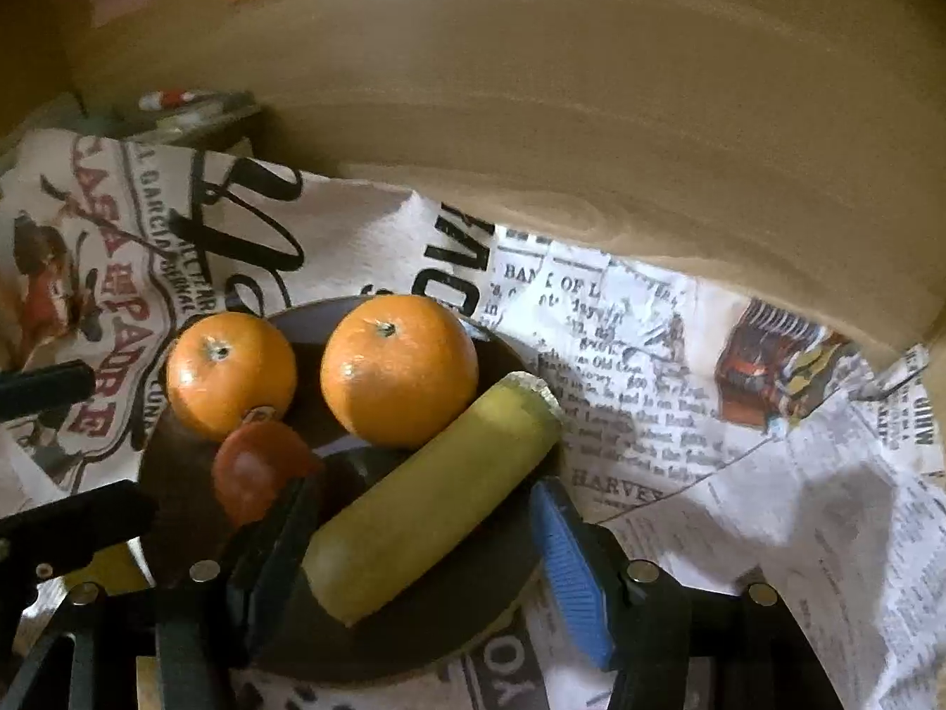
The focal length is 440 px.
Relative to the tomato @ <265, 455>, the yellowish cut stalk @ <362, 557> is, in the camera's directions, 36 millimetres to the right, 32 millimetres down and 11 millimetres back.
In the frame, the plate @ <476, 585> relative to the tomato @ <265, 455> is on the right.
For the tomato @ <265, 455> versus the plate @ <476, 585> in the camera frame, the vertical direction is up.
